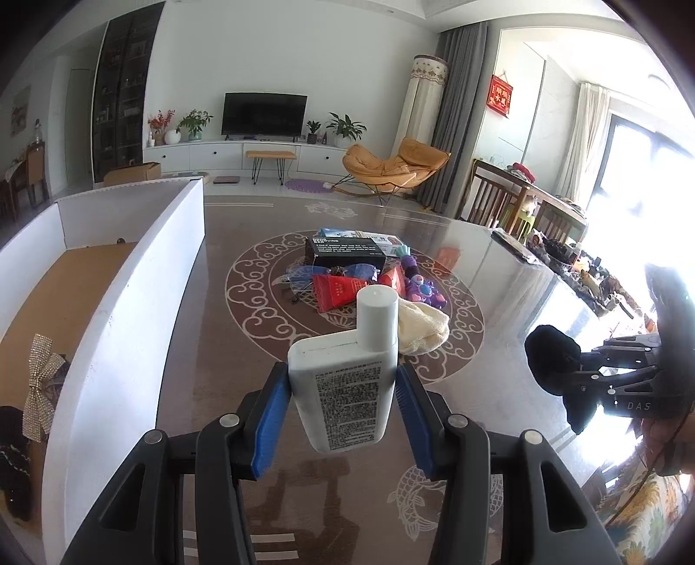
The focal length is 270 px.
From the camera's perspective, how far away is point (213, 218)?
463 mm

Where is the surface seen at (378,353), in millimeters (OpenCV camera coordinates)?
(16, 22, 110)

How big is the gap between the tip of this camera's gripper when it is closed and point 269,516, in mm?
120

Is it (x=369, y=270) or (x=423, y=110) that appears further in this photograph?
(x=423, y=110)

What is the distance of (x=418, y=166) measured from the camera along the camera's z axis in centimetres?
213.9

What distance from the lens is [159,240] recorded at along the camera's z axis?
0.19 m

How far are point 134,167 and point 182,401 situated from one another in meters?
2.94

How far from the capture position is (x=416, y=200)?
276.2 cm

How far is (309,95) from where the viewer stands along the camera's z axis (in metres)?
2.22

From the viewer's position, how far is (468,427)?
6.9cm

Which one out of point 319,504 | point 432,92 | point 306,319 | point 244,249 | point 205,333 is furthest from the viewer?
point 432,92

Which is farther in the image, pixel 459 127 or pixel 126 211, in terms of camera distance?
pixel 459 127

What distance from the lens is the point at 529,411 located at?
0.23 meters

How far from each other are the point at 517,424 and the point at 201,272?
0.43m

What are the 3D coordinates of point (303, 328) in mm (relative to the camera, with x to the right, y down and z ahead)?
(-40, 29, 282)

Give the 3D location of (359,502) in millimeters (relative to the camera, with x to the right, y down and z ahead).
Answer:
(14, 144, 152)

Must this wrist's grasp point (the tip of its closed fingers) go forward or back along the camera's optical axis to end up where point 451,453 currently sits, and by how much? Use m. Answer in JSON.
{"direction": "back", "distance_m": 0.067}

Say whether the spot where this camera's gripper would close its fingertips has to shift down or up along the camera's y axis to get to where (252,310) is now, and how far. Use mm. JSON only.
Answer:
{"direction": "up", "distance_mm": 25}

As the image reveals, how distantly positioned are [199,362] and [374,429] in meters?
0.17

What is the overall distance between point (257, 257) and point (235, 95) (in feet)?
9.36

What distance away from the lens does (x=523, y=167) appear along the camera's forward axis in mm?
1803

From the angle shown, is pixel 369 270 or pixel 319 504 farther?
pixel 369 270

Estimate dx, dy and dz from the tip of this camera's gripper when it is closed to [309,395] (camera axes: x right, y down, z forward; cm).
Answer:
(-1.3, 0.6, -2.0)

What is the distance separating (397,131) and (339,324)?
2999 millimetres

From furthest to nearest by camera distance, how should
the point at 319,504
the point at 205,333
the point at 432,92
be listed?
the point at 432,92 > the point at 205,333 > the point at 319,504

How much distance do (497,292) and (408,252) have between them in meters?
0.19

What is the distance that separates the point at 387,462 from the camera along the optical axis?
0.18 m
